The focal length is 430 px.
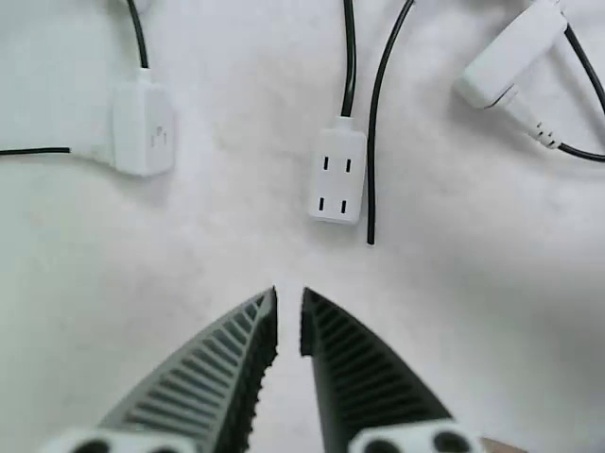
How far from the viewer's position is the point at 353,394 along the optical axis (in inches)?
3.57

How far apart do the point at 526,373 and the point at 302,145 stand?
175 millimetres

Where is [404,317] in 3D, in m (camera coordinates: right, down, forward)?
(0.062, 0.054, 0.239)

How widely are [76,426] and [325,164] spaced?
0.23 metres

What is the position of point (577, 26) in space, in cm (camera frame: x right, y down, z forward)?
(13.2, -9.0, 19.9)

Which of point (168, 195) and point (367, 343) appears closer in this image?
point (367, 343)

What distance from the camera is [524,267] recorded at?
0.743 ft

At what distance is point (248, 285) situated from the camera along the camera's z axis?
0.24 metres

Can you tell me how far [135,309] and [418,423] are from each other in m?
0.21

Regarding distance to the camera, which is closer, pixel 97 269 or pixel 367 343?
pixel 367 343

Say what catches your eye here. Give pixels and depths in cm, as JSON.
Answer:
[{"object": "double outlet", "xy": [337, 176], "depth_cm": 22.5}, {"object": "single outlet", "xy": [142, 127], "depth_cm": 20.9}, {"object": "loose plug", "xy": [507, 61], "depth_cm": 20.3}]

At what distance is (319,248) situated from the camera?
0.24 m

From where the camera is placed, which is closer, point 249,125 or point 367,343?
point 367,343

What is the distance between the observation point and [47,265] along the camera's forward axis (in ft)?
0.84

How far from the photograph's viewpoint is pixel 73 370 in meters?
0.27

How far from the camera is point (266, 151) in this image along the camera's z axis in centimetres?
22.7

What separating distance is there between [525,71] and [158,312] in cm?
23.3

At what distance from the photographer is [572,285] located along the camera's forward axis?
22.6 centimetres
